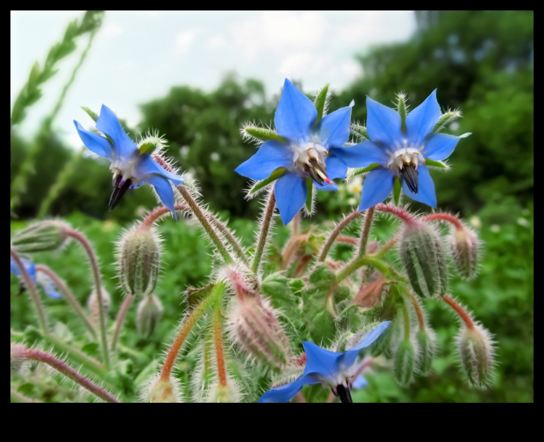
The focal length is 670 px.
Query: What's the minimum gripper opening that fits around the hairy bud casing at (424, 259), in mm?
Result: 8 mm.
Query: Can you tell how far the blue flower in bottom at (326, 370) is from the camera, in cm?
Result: 10.2 cm.
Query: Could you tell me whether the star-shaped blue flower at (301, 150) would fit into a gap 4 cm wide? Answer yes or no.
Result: Yes.
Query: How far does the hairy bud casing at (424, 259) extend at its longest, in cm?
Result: 1.3 cm.
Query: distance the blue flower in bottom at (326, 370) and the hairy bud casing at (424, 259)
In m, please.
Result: 0.031 m.
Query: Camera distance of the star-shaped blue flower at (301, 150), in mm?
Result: 108 mm.
